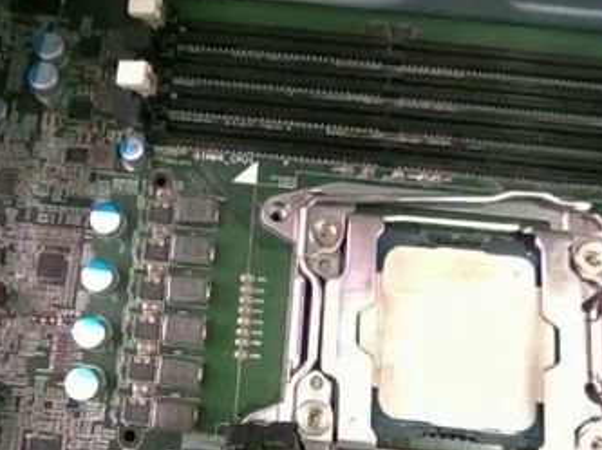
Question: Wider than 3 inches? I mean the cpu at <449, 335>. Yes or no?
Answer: No.

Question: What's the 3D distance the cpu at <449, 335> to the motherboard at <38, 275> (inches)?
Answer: 4.2

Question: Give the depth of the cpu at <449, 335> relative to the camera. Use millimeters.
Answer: 177

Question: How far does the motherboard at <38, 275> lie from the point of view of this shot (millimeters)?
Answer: 188

